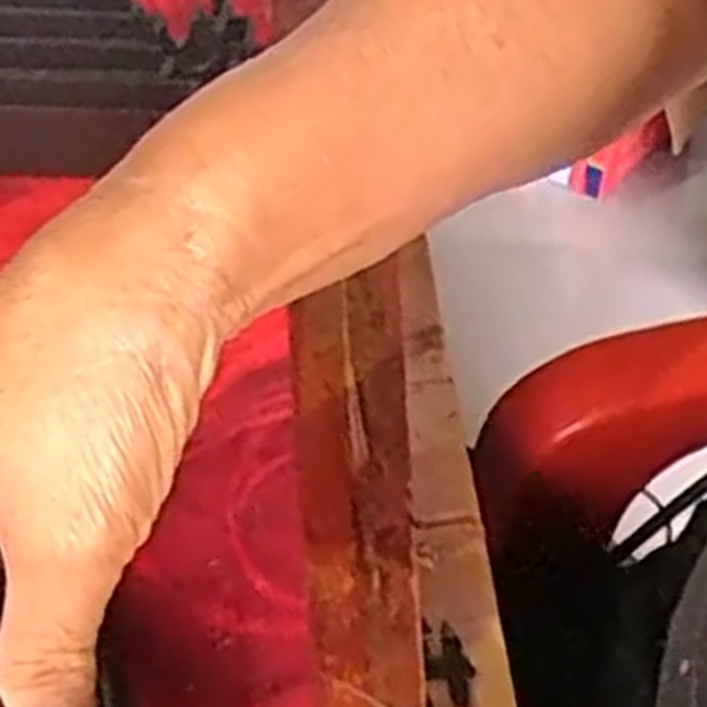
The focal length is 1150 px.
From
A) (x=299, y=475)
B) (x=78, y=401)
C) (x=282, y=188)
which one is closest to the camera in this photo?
(x=78, y=401)

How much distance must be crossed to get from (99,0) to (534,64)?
24.1cm

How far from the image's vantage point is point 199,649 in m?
0.279

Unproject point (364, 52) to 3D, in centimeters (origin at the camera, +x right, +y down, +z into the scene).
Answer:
(0.3, -7.1, 27.2)

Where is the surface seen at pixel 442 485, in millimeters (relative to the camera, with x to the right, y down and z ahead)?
(26, 39, 343)

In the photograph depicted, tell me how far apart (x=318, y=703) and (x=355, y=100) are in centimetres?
14.2

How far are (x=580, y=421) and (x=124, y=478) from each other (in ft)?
0.602

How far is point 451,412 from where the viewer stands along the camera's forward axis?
0.367m

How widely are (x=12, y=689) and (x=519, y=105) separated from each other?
18.6 centimetres

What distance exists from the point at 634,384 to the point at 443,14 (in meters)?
0.142

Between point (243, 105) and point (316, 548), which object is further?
point (316, 548)

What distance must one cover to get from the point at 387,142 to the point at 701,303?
942 millimetres

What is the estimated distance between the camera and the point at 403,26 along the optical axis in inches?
11.02

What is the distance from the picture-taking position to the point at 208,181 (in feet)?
0.800

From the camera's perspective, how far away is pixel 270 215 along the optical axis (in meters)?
0.254

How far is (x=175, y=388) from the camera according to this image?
0.235m

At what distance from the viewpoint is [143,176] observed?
9.63 inches

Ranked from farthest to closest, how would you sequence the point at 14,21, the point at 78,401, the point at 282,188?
the point at 14,21 > the point at 282,188 > the point at 78,401

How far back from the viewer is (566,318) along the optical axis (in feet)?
3.750

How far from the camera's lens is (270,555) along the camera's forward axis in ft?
0.989

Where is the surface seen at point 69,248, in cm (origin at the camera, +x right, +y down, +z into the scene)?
(-5.8, -2.1, 23.2)

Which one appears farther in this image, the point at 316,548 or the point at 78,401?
the point at 316,548
